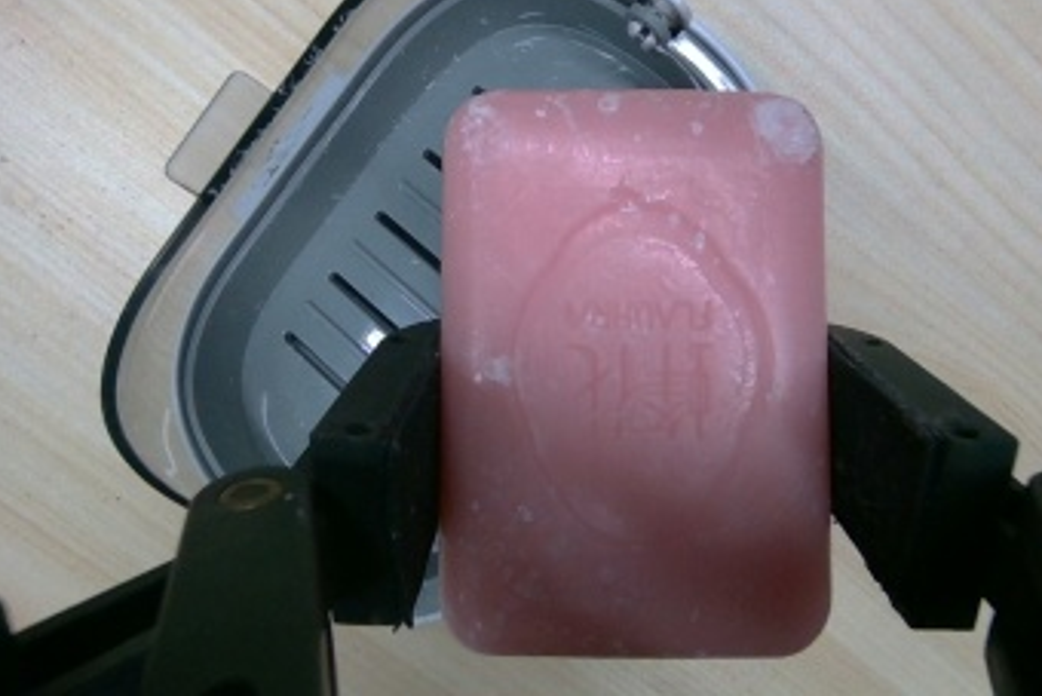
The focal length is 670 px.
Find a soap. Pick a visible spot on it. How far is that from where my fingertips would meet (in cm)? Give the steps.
Where the fingertips would meet: at (621, 366), depth: about 11.2 cm
Soap: at (635, 504), depth: about 8.5 cm
Forward = object depth - fingertip depth = 8.5 - 11.2 = -2.7 cm
Right of the fingertips: about 0.0 cm
Down from the fingertips: about 1.6 cm
Total distance = sqrt(forward^2 + right^2 + down^2) = sqrt((-2.7)^2 + 0.0^2 + 1.6^2) = 3.1 cm
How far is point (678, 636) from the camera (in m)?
0.09
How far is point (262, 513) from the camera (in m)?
0.06
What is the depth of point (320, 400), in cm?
13.8
